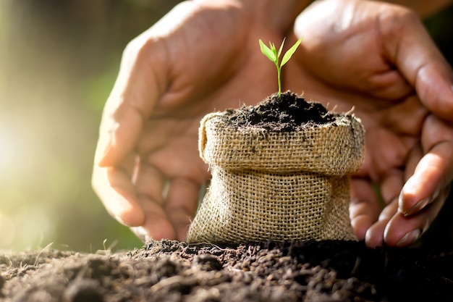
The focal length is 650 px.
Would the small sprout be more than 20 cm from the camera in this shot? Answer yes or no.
Yes.
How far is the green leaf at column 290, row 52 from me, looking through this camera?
The green leaf at column 290, row 52 sits about 29.6 cm away.
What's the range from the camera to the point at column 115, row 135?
33.1 cm.
